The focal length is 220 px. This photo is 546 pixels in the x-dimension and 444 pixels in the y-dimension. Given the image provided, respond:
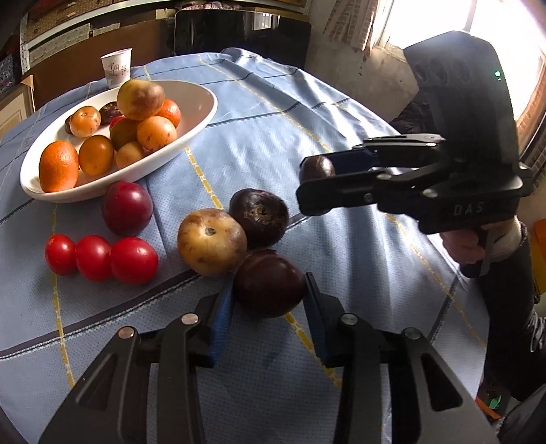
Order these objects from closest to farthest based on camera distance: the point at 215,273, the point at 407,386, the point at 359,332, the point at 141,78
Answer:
the point at 407,386
the point at 359,332
the point at 215,273
the point at 141,78

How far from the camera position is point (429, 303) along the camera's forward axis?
0.15m

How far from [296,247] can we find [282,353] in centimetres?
8.0

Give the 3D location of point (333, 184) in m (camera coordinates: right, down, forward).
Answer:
(0.033, -0.020, 0.111)

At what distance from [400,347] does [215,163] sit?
20.5cm

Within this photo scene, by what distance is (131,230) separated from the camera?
128 mm

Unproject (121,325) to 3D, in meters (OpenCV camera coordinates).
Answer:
(-0.096, 0.065, 0.099)

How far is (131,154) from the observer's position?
14.5 cm

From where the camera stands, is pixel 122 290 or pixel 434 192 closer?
pixel 434 192

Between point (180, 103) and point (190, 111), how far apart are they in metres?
0.04

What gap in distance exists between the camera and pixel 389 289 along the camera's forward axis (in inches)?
5.60

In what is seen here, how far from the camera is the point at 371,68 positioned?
1065 millimetres

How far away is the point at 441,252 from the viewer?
0.19 metres

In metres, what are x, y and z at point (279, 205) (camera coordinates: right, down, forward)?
(0.005, -0.012, 0.160)

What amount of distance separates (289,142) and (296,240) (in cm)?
13.8

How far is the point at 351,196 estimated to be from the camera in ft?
0.35

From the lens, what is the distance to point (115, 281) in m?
0.12

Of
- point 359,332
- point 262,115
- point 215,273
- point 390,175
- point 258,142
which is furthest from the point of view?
point 262,115

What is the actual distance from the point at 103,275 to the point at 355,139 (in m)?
0.34

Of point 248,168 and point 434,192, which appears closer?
point 434,192

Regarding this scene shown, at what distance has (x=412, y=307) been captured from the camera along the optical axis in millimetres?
142

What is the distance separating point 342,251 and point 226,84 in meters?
0.36

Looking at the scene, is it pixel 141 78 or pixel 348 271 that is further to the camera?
pixel 141 78
